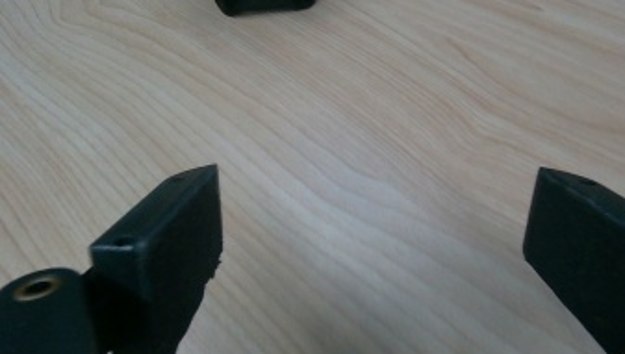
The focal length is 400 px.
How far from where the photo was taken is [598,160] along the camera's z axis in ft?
0.521

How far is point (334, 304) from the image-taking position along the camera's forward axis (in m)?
0.136

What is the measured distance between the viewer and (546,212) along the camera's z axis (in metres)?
0.088

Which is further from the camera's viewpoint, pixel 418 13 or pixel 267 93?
pixel 418 13

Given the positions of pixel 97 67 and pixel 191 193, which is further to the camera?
pixel 97 67

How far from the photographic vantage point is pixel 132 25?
0.245 meters

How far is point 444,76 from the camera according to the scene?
0.196 m

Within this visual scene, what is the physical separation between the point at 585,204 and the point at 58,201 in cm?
18.6

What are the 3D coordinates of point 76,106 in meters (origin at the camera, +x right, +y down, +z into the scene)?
(-0.117, -0.035, 0.206)

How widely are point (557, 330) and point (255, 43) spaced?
19.3 cm

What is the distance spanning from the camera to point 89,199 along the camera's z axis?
0.562 feet

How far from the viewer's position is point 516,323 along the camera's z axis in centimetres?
12.6

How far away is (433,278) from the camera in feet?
0.451

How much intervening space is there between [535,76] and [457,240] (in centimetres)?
10.2

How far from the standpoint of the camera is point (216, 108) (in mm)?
196

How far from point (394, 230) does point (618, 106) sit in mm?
123

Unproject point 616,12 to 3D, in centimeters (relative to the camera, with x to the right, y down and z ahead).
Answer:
(17.1, -9.3, 21.5)

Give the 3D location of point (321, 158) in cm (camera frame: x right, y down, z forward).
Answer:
(0.4, -0.8, 17.2)

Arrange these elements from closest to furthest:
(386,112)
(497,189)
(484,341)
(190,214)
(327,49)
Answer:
1. (190,214)
2. (484,341)
3. (497,189)
4. (386,112)
5. (327,49)

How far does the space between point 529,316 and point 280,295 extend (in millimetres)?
82

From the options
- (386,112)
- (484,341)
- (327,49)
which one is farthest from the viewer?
(327,49)

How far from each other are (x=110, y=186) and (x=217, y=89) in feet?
0.223

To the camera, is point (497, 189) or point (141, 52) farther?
point (141, 52)
